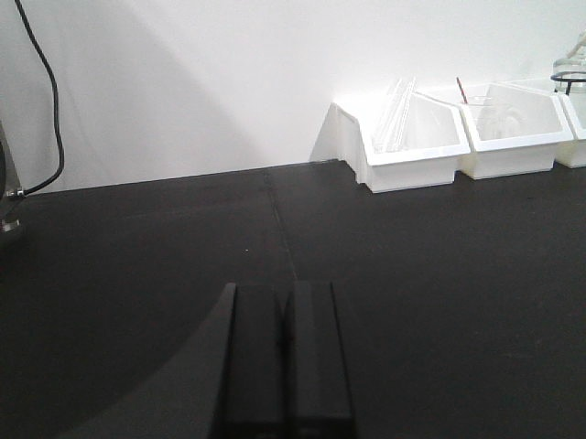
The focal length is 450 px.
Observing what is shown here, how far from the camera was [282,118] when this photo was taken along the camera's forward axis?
2.772 feet

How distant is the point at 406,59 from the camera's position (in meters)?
0.83

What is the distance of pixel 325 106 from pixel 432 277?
46.3cm

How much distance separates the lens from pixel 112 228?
0.66m

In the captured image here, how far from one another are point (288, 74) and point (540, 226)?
47.8 cm

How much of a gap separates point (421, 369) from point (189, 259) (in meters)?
0.30

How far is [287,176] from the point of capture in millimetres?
807

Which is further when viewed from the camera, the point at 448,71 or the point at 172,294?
the point at 448,71

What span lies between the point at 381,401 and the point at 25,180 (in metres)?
0.90

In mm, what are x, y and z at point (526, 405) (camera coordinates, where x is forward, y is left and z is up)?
(310, -166, -142)

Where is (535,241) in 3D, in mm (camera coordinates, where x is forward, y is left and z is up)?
(517, -286, -50)

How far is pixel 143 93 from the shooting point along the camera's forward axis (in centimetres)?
79.9

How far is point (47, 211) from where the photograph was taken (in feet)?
2.45

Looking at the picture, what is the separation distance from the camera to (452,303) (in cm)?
42.4

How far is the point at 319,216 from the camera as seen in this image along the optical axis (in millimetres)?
634

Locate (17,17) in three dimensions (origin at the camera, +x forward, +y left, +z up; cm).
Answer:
(73.6, 42.8, 29.2)

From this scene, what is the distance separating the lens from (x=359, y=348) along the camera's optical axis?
87 millimetres

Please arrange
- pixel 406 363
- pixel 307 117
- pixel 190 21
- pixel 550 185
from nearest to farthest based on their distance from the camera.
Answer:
pixel 406 363, pixel 550 185, pixel 190 21, pixel 307 117

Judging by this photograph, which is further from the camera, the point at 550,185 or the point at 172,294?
the point at 550,185

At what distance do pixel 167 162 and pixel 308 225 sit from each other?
0.36m

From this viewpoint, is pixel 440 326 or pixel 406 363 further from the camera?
pixel 440 326

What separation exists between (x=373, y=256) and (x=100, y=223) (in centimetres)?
41.0

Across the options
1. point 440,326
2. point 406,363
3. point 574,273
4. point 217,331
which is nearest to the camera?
point 217,331
